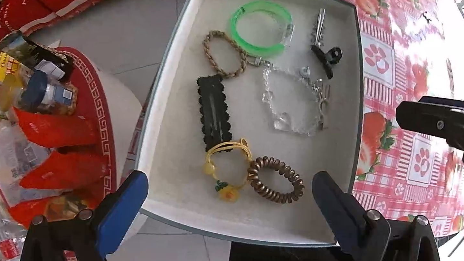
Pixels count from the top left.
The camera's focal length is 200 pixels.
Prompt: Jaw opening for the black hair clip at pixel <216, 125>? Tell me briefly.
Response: Around 0.026 m, I'd say.

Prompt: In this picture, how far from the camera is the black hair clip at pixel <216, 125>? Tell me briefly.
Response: The camera is 0.198 m from the black hair clip at pixel <216, 125>.

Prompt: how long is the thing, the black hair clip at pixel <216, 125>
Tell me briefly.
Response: Estimated 0.070 m.

